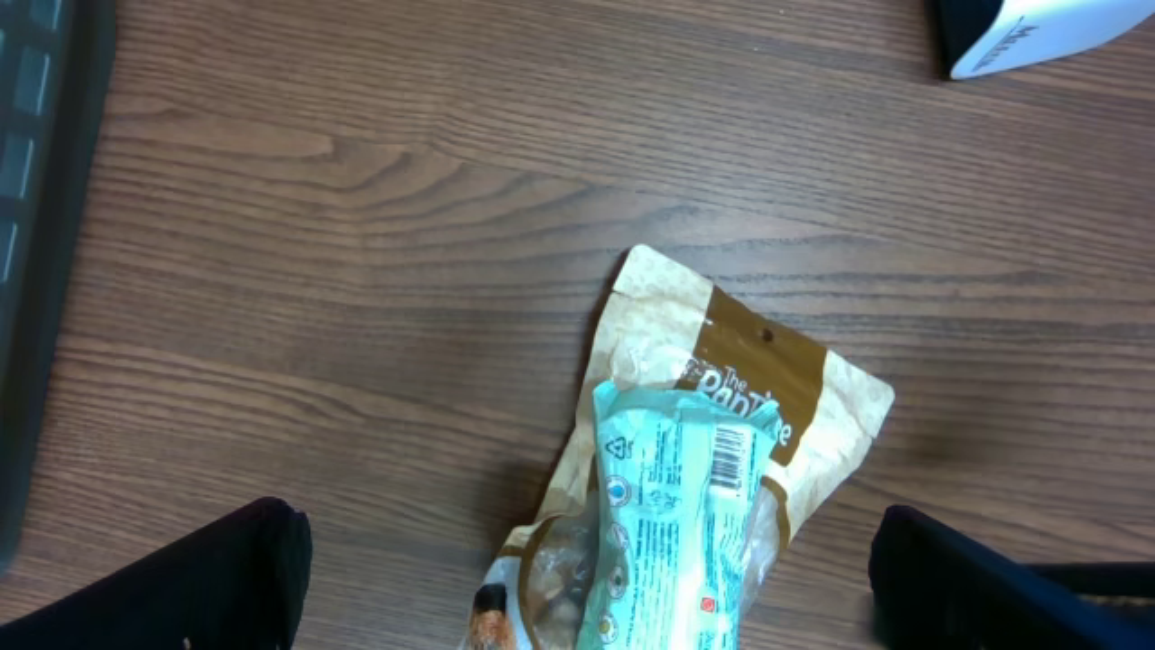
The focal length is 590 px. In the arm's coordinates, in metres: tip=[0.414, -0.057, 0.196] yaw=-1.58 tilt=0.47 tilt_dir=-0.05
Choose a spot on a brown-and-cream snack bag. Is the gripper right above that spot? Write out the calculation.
Brown-and-cream snack bag: pixel (679, 340)
Spot straight below the gripper: (569, 399)
Offset right in the picture: about 0.049 m
Offset up in the picture: about 0.030 m
Picture right, in the arm's axes = (cos(yaw), sin(yaw)) = (cos(-1.58), sin(-1.58)) = (-0.009, -1.000)
Picture up, in the arm's axes = (-sin(yaw), cos(yaw)) = (1.000, -0.009)
Move = offset right * picture right + offset up * picture up = 0.049 * (-0.009, -1.000) + 0.030 * (1.000, -0.009) = (0.030, -0.049) m
Goal = tip + move = (0.414, -0.057) + (0.030, -0.049) = (0.444, -0.106) m
Length of the move = sqrt(0.030^2 + (-0.049)^2) = 0.057 m
Lined up (within 0.02 m)? 0.057 >= 0.02, so no
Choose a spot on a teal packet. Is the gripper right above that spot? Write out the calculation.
Teal packet: pixel (683, 452)
Spot straight below the gripper: (569, 399)
Offset right in the picture: about 0.047 m
Offset up in the picture: about -0.017 m
Picture right, in the arm's axes = (cos(yaw), sin(yaw)) = (cos(-1.58), sin(-1.58)) = (-0.009, -1.000)
Picture up, in the arm's axes = (-sin(yaw), cos(yaw)) = (1.000, -0.009)
Move = offset right * picture right + offset up * picture up = 0.047 * (-0.009, -1.000) + (-0.017) * (1.000, -0.009) = (-0.017, -0.047) m
Goal = tip + move = (0.414, -0.057) + (-0.017, -0.047) = (0.397, -0.104) m
Length of the move = sqrt((-0.017)^2 + (-0.047)^2) = 0.050 m
Lined up (within 0.02 m)? 0.050 >= 0.02, so no
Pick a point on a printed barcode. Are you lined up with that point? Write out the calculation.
Printed barcode: pixel (731, 439)
Spot straight below the gripper: (569, 399)
Offset right in the picture: about 0.068 m
Offset up in the picture: about -0.011 m
Picture right, in the arm's axes = (cos(yaw), sin(yaw)) = (cos(-1.58), sin(-1.58)) = (-0.009, -1.000)
Picture up, in the arm's axes = (-sin(yaw), cos(yaw)) = (1.000, -0.009)
Move = offset right * picture right + offset up * picture up = 0.068 * (-0.009, -1.000) + (-0.011) * (1.000, -0.009) = (-0.012, -0.068) m
Goal = tip + move = (0.414, -0.057) + (-0.012, -0.068) = (0.402, -0.125) m
Length of the move = sqrt((-0.012)^2 + (-0.068)^2) = 0.069 m
Lined up (within 0.02 m)? 0.069 >= 0.02, so no
